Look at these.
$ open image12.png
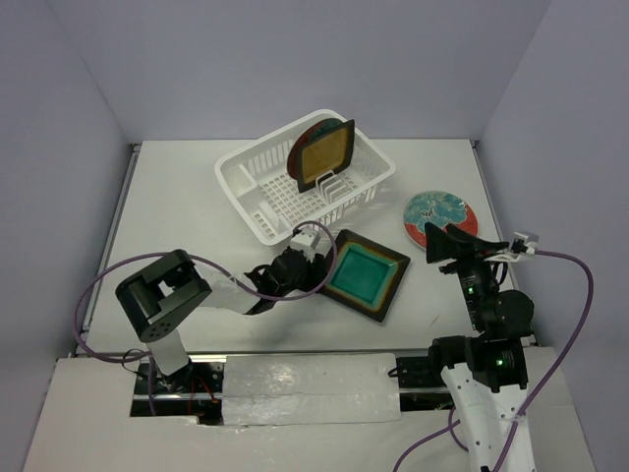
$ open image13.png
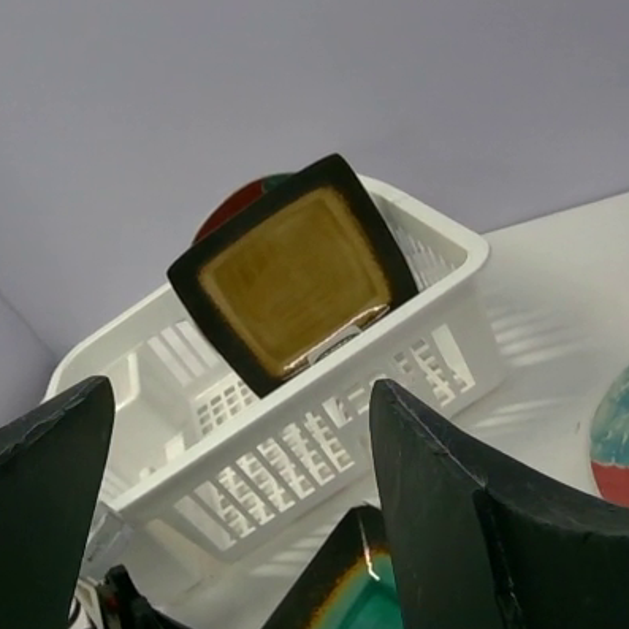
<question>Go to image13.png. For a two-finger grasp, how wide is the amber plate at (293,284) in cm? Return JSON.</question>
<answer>{"value_cm": 20.0}</answer>
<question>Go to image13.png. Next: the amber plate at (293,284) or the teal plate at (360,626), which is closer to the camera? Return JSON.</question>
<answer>{"value": "teal plate"}</answer>
